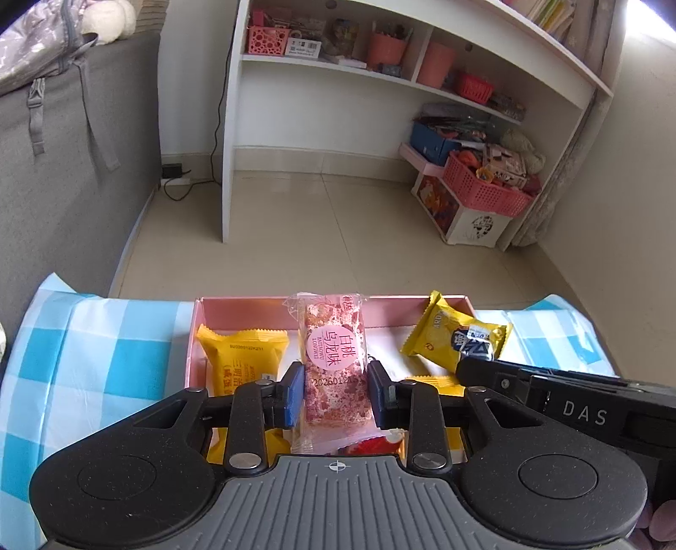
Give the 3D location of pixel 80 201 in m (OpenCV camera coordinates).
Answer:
(-0.436, -0.154, 0.384)

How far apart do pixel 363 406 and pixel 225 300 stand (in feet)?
0.499

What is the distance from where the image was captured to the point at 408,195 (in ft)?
3.909

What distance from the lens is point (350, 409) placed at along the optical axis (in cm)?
13.7

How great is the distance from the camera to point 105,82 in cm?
35.9

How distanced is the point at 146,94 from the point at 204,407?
87.0 cm

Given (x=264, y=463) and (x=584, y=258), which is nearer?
(x=264, y=463)

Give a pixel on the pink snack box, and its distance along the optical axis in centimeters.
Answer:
(329,305), 16.2 centimeters

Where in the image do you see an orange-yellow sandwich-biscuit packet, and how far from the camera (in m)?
(245, 364), 0.207 m

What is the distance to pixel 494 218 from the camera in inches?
38.20

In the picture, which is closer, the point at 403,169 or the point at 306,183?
the point at 306,183

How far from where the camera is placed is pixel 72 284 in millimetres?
381

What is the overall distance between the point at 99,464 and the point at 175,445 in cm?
2.0

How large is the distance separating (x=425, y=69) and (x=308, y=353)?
3.096ft

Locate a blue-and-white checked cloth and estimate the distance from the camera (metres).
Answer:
(85, 360), 0.207 metres

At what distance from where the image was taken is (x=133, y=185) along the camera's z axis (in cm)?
63.5

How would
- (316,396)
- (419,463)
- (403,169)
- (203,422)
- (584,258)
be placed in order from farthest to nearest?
(403,169), (584,258), (316,396), (203,422), (419,463)

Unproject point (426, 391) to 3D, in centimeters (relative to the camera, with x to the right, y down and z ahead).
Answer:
(2.8, 3.2, 9.6)

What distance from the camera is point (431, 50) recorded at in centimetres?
68.9

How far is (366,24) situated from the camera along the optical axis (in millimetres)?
686

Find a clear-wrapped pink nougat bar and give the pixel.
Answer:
(333, 360)
